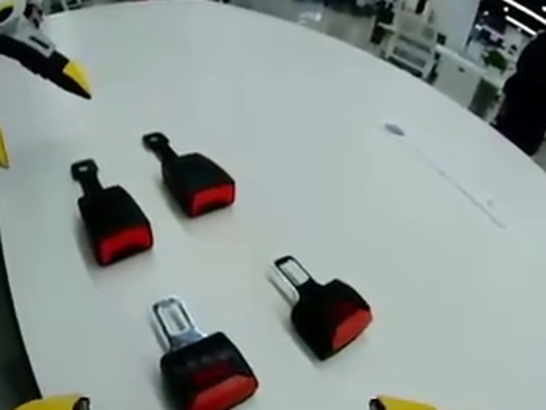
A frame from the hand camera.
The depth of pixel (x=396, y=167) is forty-nine centimetres.
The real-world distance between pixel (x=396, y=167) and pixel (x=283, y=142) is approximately eighteen centimetres.
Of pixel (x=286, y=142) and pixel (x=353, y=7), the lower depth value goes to pixel (x=286, y=142).
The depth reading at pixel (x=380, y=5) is three hundred ninety-six centimetres.
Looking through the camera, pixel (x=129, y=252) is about twenty-six centimetres away.
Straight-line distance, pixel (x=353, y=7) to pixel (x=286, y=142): four hundred eighty-five centimetres.
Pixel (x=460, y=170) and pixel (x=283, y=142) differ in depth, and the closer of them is pixel (x=283, y=142).
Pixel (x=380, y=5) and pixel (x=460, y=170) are four hundred fifty-five centimetres apart.
